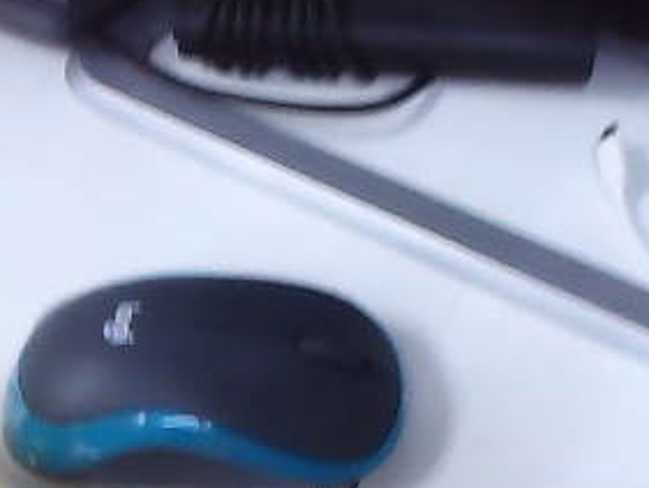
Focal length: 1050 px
shallower of the surface at (333, 241) and the surface at (636, 401) = the surface at (636, 401)
the surface at (333, 241) → the surface at (409, 246) length = 2.4 cm
the surface at (479, 410) distance from lens = 27.7 cm
